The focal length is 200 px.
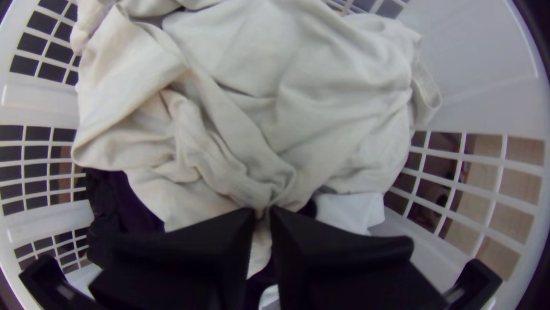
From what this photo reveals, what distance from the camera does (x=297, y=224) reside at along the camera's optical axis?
0.073 meters

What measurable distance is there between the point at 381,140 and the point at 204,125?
10.0 centimetres

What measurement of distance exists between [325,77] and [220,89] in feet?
0.178

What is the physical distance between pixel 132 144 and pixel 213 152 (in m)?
0.053

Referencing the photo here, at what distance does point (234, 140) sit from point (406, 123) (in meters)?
0.106

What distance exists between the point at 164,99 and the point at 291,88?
0.069 meters

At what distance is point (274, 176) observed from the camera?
0.328 ft

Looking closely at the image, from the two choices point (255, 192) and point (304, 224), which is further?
point (255, 192)

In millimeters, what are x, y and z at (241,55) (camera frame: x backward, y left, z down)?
(-95, 10, -55)

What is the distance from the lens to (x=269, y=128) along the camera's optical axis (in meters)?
0.101

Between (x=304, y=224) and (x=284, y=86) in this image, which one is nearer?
(x=304, y=224)

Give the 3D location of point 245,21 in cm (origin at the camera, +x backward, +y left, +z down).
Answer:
(-9.3, 0.9, -7.8)

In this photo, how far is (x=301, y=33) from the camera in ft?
0.307

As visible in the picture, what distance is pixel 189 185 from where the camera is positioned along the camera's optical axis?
104 millimetres

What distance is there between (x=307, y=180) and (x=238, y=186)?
0.035m

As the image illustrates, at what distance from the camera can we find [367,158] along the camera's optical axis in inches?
3.93

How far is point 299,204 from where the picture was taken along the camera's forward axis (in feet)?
0.331

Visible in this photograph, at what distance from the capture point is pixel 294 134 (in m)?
0.098

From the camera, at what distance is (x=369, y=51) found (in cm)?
9.0

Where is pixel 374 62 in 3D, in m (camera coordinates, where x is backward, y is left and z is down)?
(-0.090, -0.065, -0.055)

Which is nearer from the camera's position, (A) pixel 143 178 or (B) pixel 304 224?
(B) pixel 304 224
